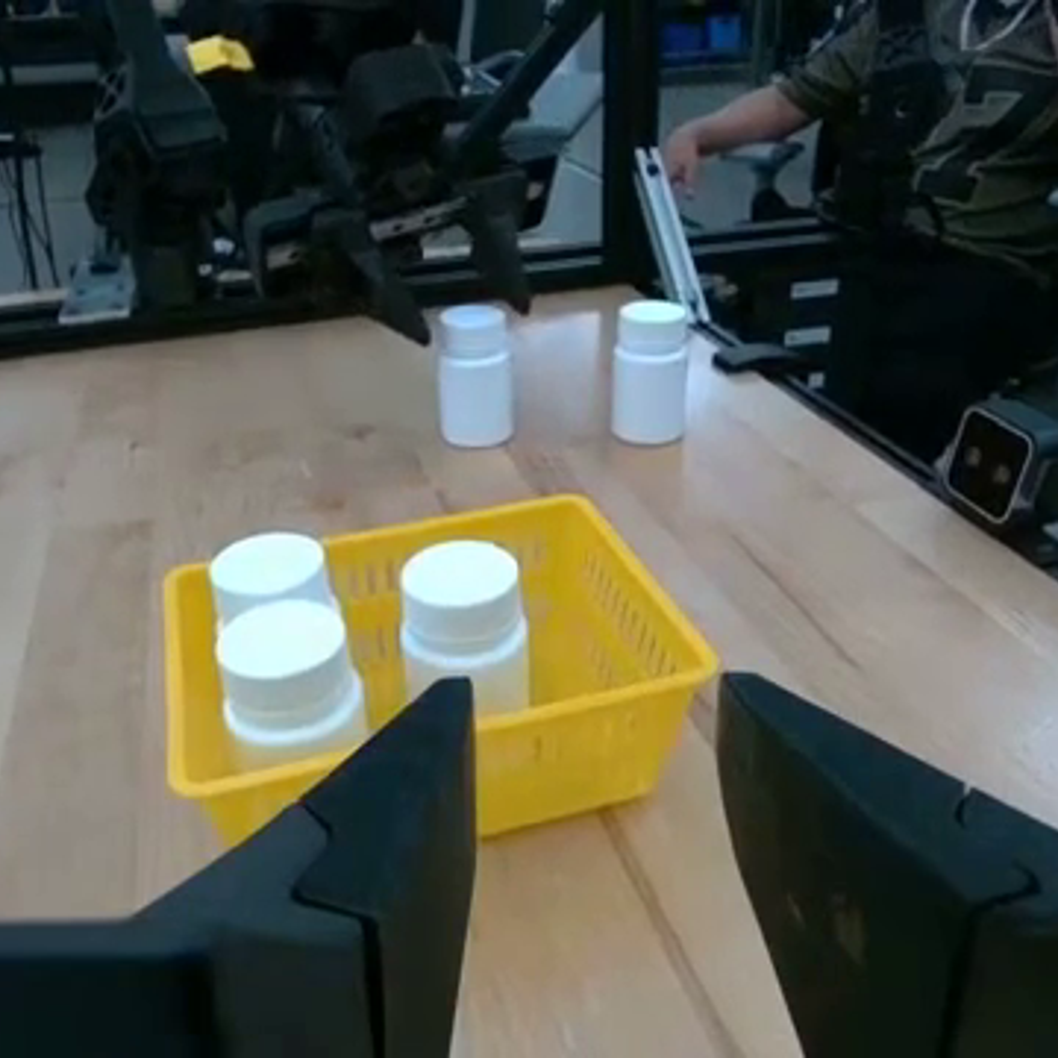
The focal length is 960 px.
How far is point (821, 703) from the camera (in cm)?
33.3
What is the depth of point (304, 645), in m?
0.26
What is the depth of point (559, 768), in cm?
27.1
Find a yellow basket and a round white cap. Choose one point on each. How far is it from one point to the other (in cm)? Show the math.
Yellow basket: pixel (568, 759), depth ≈ 27.0 cm
Round white cap: pixel (268, 571), depth ≈ 28.4 cm
Difference across the image ≈ 10.3 cm
Depth difference = 28.4 - 27.0 = 1.4 cm
Distance = √(difference across the image² + depth difference²) = √(10.3² + 1.4²) = 10.4 cm
